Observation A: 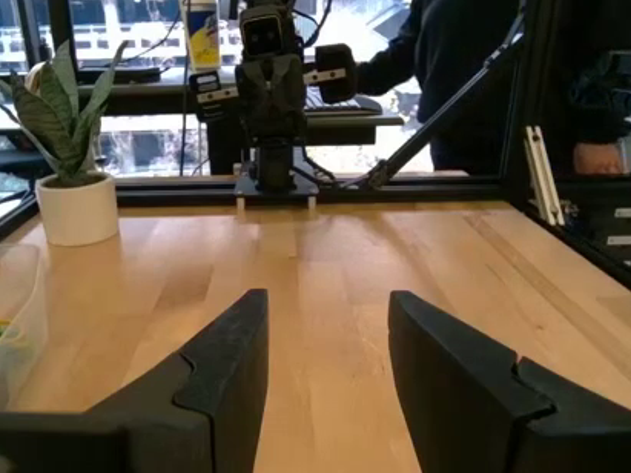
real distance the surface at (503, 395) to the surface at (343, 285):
44.8 centimeters
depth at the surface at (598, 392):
37.1 centimeters
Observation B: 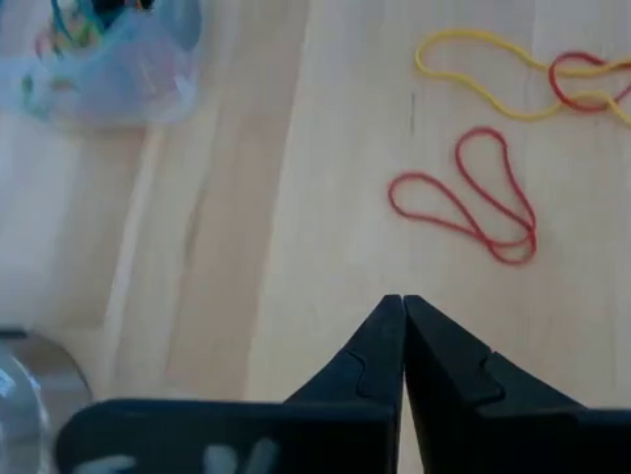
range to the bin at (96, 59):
21.3 centimeters
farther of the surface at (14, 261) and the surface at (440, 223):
the surface at (14, 261)
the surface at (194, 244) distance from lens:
25.9 centimeters
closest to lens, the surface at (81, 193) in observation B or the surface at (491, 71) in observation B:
the surface at (491, 71) in observation B
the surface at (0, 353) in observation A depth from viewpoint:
31.2 centimeters
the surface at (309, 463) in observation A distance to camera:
30.0 centimeters
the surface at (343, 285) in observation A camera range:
51.2 centimeters
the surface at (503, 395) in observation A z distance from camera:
6.5 centimeters
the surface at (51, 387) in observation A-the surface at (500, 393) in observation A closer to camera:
the surface at (500, 393) in observation A
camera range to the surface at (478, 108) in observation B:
23.9 centimeters
